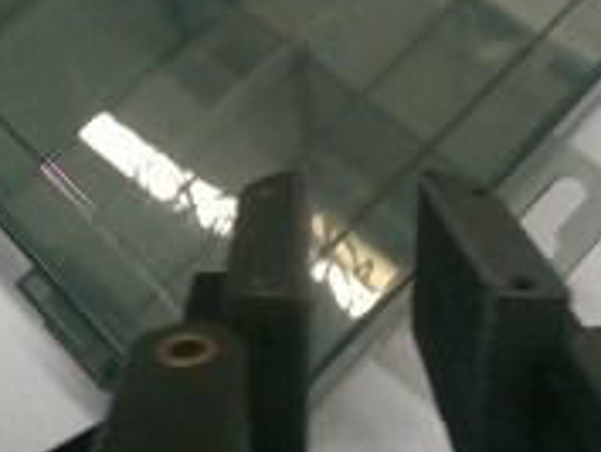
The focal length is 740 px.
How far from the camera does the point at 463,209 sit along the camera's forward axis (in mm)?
92

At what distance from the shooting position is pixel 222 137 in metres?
0.18

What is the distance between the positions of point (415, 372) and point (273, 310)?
95 mm

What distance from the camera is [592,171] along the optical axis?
17.7cm

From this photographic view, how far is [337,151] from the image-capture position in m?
0.18

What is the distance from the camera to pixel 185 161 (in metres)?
0.18

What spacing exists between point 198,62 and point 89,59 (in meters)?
0.03

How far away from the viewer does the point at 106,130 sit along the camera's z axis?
7.50 inches

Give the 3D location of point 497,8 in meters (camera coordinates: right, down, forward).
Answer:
(0.050, -0.055, 0.184)

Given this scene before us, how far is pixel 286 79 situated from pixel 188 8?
0.04 m

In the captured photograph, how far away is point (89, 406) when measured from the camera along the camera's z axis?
0.17 m

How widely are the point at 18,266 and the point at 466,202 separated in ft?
0.42

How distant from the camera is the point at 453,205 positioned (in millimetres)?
93

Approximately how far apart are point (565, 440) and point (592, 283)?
0.10 metres

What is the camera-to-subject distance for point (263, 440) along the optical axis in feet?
0.26

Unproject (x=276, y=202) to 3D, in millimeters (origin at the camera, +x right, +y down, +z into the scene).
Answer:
(-3, -3, 97)

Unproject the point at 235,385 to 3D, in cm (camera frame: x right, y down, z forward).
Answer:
(-0.6, 1.4, 6.6)

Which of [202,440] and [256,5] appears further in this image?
[256,5]

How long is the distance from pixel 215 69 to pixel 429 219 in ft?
0.36
